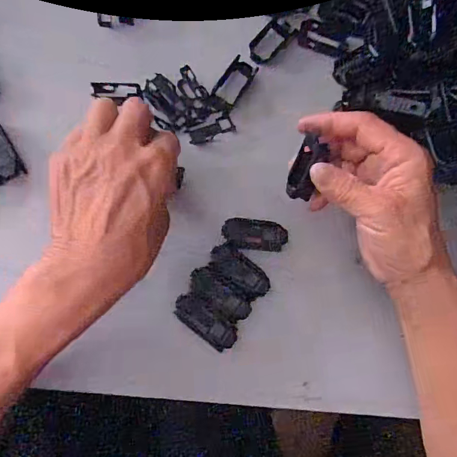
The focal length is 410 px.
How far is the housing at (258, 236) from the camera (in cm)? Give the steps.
Edges: (221, 231), (288, 238)
Physical span ≈ 5.2 cm
Span in the image = √((288 - 221)² + (238 - 231)²) = 67 px
Distance from the camera = focal length · physical span / span in the image = 410 · 5.2 / 67 = 31.8 cm
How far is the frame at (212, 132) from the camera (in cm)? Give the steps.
Edges: (189, 142), (233, 123)
Physical span ≈ 3.9 cm
Span in the image = √((233 - 189)² + (142 - 123)²) = 48 px
Distance from the camera = focal length · physical span / span in the image = 410 · 3.9 / 48 = 33.3 cm
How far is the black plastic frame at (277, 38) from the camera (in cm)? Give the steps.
Edges: (288, 22), (252, 61)
Physical span ≈ 4.6 cm
Span in the image = √((288 - 252)² + (61 - 22)²) = 53 px
Distance from the camera = focal length · physical span / span in the image = 410 · 4.6 / 53 = 35.6 cm
